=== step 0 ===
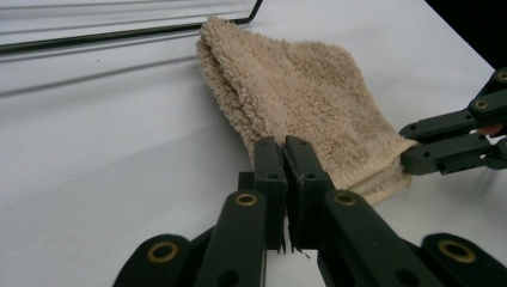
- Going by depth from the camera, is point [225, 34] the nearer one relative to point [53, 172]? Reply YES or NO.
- NO
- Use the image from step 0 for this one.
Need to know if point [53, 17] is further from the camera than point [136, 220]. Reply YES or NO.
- YES
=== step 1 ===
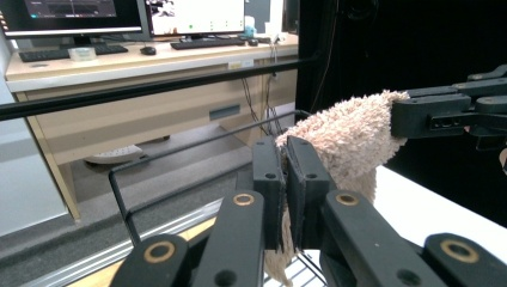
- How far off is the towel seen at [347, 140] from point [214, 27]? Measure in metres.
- approximately 1.732m
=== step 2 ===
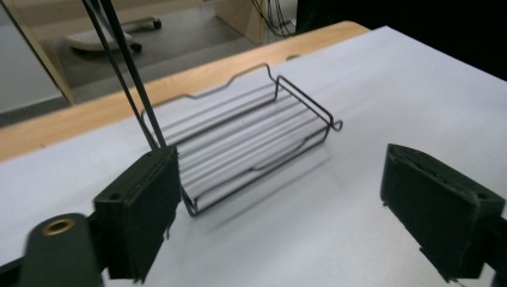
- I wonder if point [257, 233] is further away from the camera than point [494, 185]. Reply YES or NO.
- NO
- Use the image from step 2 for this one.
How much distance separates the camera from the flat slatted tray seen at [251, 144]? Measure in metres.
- approximately 0.344m
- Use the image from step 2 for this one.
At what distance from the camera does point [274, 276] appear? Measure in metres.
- approximately 0.237m
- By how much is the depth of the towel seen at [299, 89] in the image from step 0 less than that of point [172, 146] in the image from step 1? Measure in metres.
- 1.771m
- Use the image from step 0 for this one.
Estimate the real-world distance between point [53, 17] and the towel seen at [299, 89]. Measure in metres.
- approximately 0.152m
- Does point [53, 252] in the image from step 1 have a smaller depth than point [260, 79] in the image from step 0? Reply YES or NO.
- NO
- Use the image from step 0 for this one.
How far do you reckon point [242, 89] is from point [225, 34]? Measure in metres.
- approximately 0.045m
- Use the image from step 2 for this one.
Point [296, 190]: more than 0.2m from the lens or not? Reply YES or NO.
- YES
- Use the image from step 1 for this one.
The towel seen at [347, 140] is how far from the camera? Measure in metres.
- approximately 0.150m
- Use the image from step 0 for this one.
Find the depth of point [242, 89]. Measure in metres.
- approximately 0.126m
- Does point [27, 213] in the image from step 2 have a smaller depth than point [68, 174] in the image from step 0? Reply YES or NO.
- NO
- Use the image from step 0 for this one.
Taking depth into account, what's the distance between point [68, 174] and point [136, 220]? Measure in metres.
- approximately 0.036m
